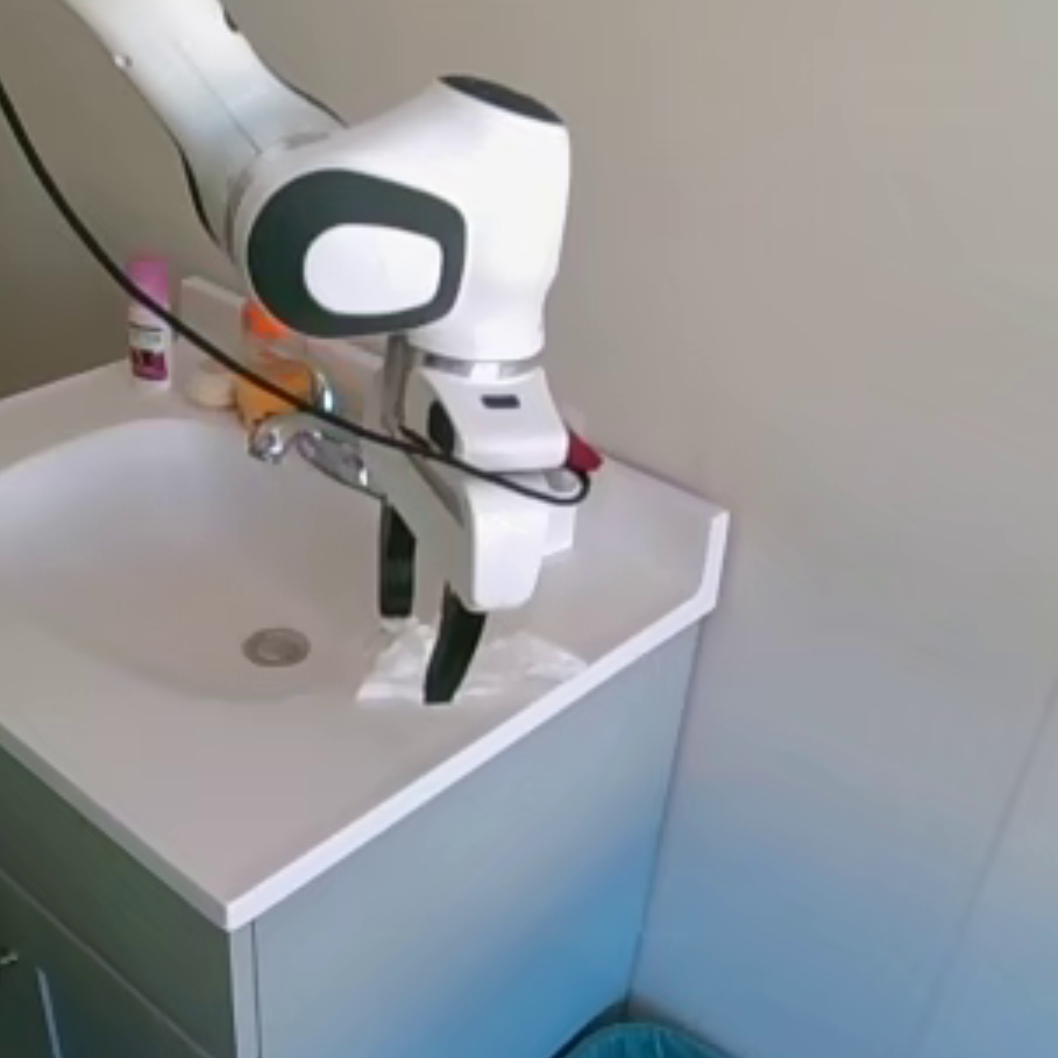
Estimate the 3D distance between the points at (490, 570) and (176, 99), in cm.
29.8
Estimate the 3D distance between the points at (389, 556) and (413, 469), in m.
0.09
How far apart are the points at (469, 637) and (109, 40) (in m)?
0.37
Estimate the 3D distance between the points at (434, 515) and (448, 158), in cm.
19.7
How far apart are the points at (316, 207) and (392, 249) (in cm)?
4.2
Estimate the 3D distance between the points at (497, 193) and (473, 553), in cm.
18.3
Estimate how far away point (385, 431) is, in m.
0.85
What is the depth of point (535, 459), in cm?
72.4
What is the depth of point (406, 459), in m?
0.82
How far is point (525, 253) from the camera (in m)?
0.71
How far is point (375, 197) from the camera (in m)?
0.66
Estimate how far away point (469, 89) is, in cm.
67.8
